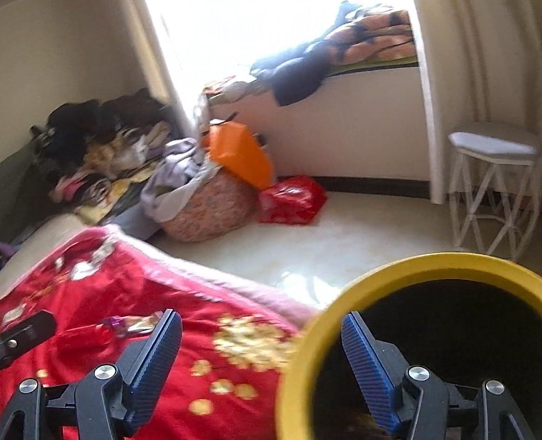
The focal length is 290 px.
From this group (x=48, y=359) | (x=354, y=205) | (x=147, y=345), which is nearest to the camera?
(x=147, y=345)

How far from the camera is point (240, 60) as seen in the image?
5.753 ft

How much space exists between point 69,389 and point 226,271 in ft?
4.049

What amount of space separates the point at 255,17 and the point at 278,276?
155.0 centimetres

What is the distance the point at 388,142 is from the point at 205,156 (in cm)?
95.5

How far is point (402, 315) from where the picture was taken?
0.866 feet

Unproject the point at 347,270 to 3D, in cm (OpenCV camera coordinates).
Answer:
(29.1, 19.1, 105.1)

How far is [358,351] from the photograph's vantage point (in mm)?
97

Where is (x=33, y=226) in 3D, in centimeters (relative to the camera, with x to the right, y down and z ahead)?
(-169.9, 0.4, 152.7)

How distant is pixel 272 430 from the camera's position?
193 millimetres

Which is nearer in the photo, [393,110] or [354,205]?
[393,110]

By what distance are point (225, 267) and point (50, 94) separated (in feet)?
7.250

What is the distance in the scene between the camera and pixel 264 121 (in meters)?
1.608

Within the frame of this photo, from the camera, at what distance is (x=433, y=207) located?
3.906 ft

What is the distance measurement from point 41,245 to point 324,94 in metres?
1.552

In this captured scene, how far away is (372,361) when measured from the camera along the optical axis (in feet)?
0.275

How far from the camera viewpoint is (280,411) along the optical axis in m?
0.170

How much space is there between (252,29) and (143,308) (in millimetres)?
1794

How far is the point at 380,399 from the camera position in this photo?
7.1cm

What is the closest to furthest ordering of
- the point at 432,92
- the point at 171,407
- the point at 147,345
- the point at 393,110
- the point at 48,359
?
the point at 147,345
the point at 171,407
the point at 48,359
the point at 432,92
the point at 393,110

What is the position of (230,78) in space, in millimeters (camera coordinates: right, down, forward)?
(-258, -936, 1703)

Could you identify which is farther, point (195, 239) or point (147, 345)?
point (195, 239)

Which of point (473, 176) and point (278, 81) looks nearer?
point (473, 176)
